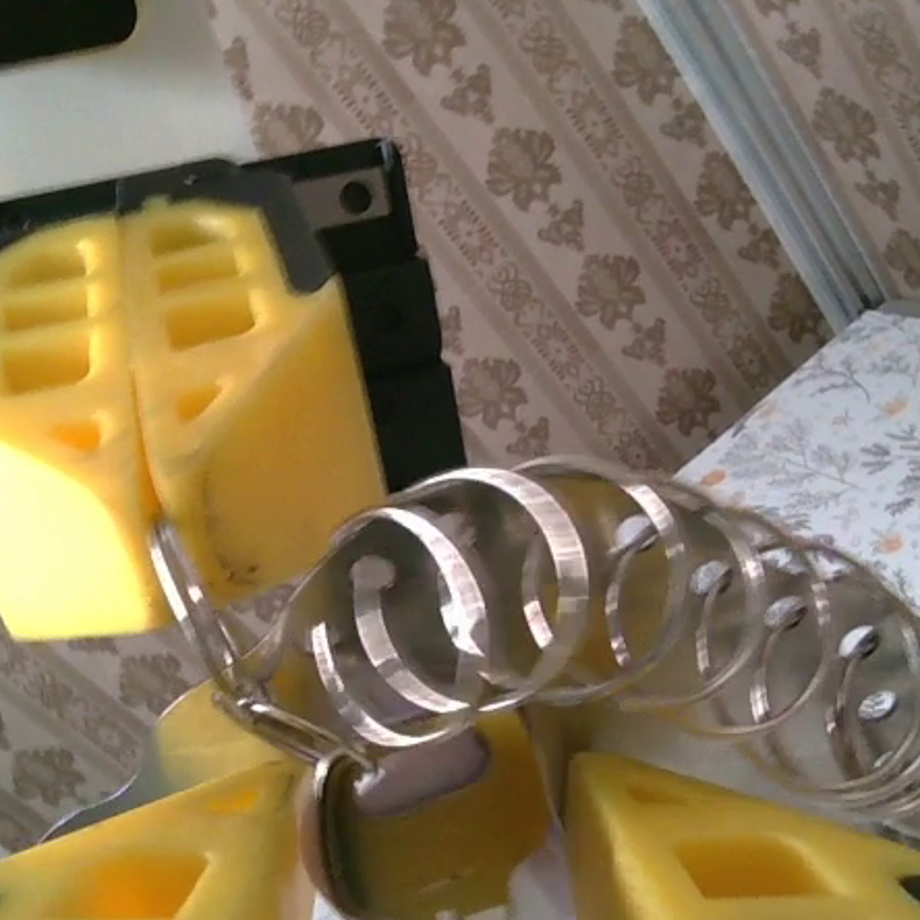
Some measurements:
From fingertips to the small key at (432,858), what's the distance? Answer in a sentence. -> The gap from the gripper tips to the small key at (432,858) is around 0.8 centimeters.
